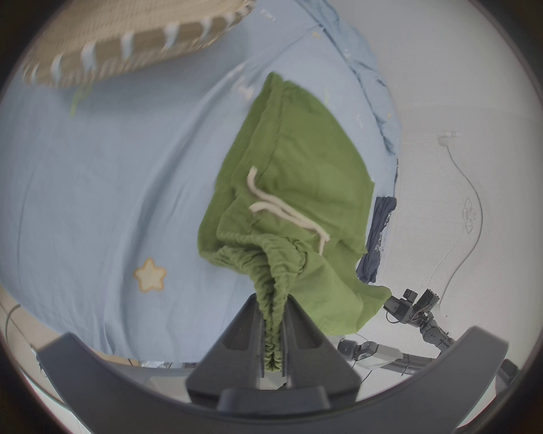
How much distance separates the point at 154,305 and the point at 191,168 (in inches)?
6.00

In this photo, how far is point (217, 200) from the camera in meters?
0.148

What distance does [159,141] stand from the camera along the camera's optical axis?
108 mm

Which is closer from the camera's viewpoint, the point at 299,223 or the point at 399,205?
the point at 299,223

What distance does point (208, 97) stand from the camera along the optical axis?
0.408ft

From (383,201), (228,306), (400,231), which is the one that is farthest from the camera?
(400,231)

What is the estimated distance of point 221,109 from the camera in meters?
0.138

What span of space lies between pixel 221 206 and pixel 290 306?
4.60 inches

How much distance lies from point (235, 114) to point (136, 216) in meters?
0.151

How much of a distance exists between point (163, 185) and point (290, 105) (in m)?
0.198

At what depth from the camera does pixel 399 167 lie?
2.916 feet

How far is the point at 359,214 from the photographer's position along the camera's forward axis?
15.26 inches

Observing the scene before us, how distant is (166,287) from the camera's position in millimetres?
127

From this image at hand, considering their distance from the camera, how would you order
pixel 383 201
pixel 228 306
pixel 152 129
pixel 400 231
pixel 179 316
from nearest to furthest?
pixel 152 129, pixel 179 316, pixel 228 306, pixel 383 201, pixel 400 231

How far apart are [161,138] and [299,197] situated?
0.565ft

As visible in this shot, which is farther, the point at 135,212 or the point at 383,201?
the point at 383,201

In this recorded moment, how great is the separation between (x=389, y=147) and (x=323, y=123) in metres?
0.738

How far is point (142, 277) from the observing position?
0.366 feet

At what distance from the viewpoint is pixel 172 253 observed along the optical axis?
0.429 ft

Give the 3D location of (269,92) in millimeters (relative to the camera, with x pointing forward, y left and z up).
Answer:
(155, 2, 162)

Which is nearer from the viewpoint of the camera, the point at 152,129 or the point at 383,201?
the point at 152,129

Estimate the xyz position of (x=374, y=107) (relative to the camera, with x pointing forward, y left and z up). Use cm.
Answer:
(47.4, -46.4, 49.2)

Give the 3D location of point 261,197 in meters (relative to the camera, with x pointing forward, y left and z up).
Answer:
(0.163, 0.011, 0.022)
